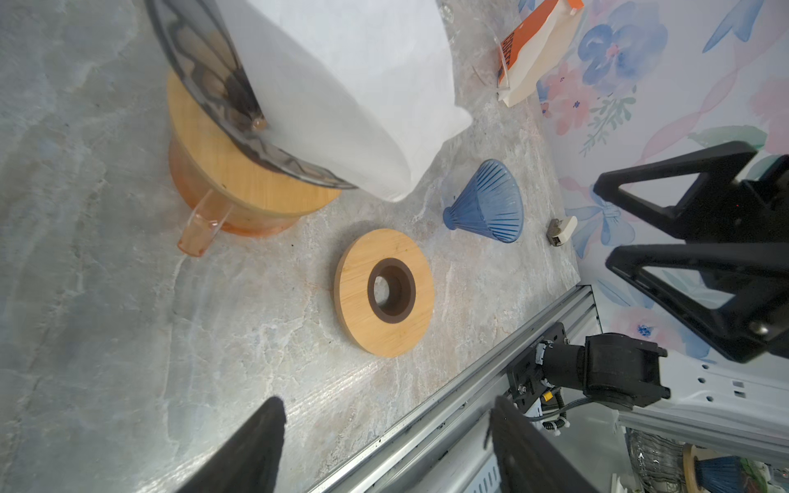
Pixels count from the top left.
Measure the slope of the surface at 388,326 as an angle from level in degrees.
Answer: 2°.
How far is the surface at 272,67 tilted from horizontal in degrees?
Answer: 87°.
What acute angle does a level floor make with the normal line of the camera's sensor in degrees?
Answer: 51°.
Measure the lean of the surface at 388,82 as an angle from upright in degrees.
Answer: 81°.
